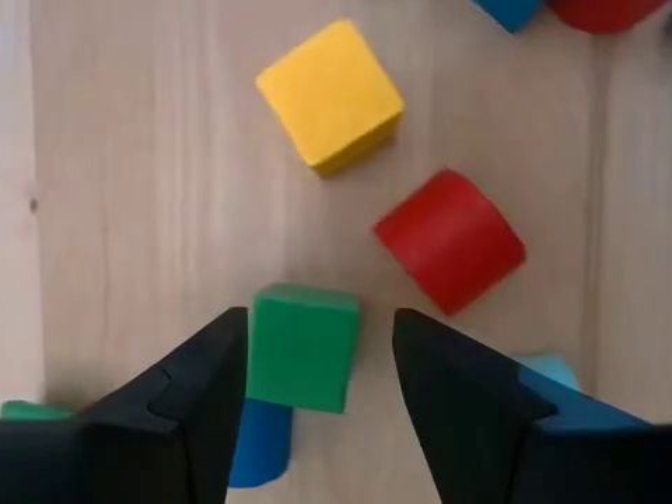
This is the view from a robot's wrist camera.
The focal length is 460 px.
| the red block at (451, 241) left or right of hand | Right |
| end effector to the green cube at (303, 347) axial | 1.2 centimeters |
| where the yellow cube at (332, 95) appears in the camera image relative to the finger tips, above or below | Above |
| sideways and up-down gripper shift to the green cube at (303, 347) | Left: 0.3 centimeters, down: 1.1 centimeters |
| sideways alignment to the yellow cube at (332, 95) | Right: 0.4 centimeters |
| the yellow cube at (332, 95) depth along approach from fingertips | 3.0 centimeters |
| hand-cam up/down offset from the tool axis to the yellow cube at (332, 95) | Up: 5.4 centimeters |
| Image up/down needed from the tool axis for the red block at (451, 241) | Up |
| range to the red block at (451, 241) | 12.6 centimeters |
